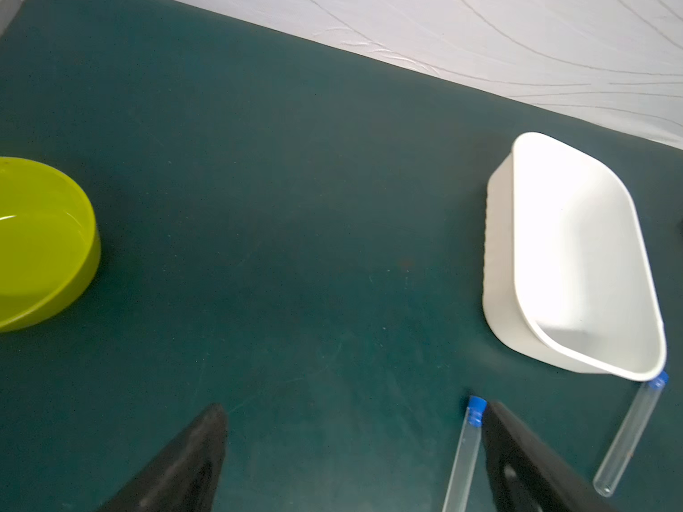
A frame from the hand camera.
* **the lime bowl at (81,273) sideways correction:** 181 millimeters to the left
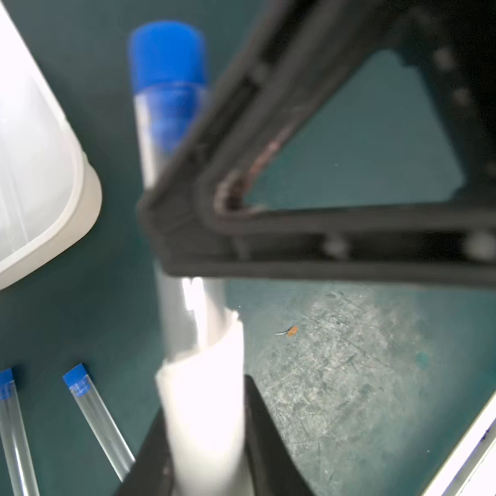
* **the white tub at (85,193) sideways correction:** 87 millimeters to the left
